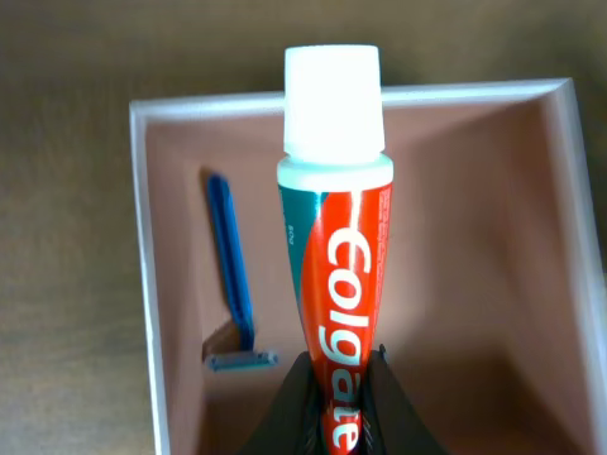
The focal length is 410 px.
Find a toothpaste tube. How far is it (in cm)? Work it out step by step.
Location: (337, 169)
Opposite edges: (288, 249), (386, 249)
Apparent span = 386 - 288 = 98 px
True span ≈ 1.8 cm
Depth = focal length · true span / apparent span = 410 · 1.8 / 98 = 7.5 cm
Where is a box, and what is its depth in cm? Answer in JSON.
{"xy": [493, 334], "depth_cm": 27.0}
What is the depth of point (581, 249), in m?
0.19
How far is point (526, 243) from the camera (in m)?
0.23
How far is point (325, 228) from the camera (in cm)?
7.0
